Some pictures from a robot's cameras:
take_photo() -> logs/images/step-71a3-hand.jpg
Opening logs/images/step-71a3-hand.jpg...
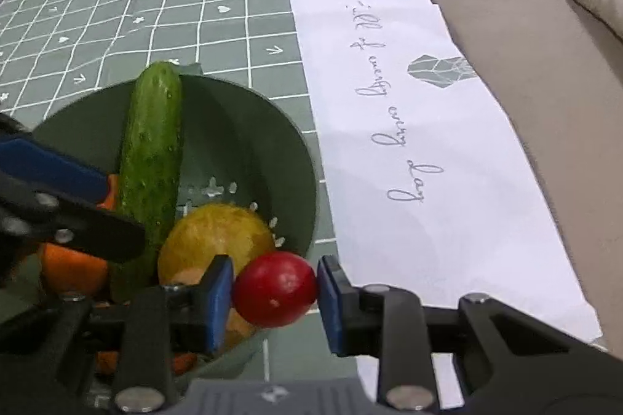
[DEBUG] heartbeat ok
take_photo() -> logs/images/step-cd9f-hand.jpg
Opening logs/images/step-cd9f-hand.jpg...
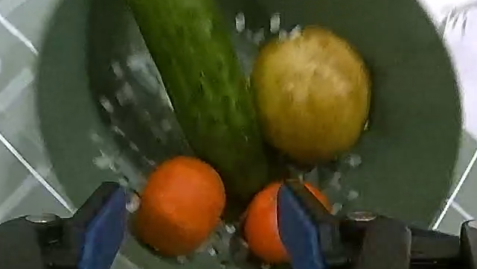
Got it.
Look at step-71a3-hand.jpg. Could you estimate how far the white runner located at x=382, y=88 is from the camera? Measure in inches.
14.8 inches, roughly.
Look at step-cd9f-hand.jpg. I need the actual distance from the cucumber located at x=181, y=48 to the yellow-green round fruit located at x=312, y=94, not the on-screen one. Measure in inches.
2.6 inches
